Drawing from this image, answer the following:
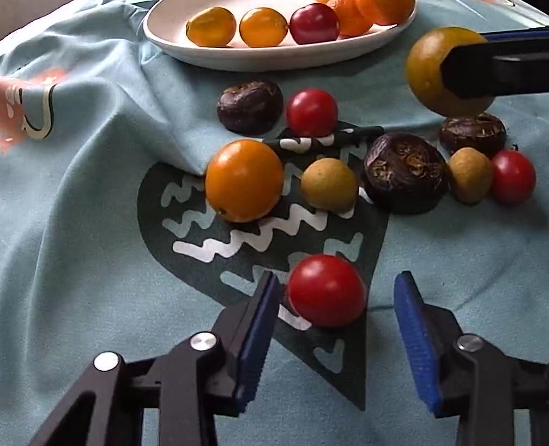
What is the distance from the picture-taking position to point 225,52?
19.6 centimetres

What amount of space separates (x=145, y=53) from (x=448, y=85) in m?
0.28

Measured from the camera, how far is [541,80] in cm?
6.9

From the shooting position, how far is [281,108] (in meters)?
0.20

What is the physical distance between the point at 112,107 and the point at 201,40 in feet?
0.35

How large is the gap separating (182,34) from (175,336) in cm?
26.4

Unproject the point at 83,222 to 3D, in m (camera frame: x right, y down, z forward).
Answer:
(-0.104, 0.002, 0.160)

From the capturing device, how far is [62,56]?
26.6cm

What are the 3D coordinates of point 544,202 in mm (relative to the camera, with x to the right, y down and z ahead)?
(157, -9, 149)

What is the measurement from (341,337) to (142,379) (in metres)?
0.08

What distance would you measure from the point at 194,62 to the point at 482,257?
0.738 ft

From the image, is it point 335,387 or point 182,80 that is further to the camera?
point 182,80

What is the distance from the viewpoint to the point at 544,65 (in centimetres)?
6.5

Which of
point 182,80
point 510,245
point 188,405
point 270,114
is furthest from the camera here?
point 182,80

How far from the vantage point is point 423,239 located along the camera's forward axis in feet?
0.50

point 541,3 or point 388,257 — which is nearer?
point 388,257

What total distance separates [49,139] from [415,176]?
257 mm

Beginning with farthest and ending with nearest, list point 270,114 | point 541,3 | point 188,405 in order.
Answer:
point 541,3 > point 270,114 > point 188,405

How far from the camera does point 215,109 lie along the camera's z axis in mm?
214

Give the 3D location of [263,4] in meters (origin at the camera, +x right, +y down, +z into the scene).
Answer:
(-0.022, -0.233, 0.307)

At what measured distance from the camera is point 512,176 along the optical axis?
0.464 feet

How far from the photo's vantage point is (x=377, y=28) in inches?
9.83

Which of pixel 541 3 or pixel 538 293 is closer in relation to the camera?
pixel 538 293
